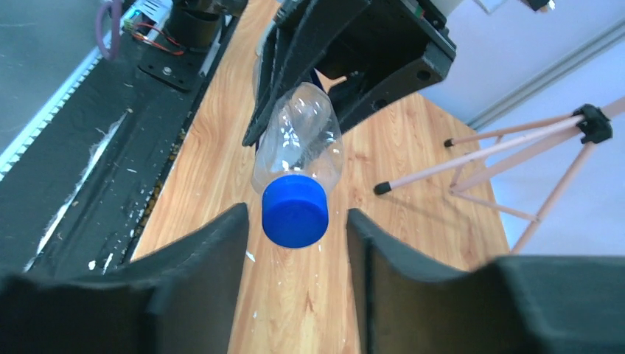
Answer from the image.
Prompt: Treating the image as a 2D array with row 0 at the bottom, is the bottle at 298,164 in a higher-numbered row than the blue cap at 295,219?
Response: yes

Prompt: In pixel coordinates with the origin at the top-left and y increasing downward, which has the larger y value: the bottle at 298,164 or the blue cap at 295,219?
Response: the blue cap

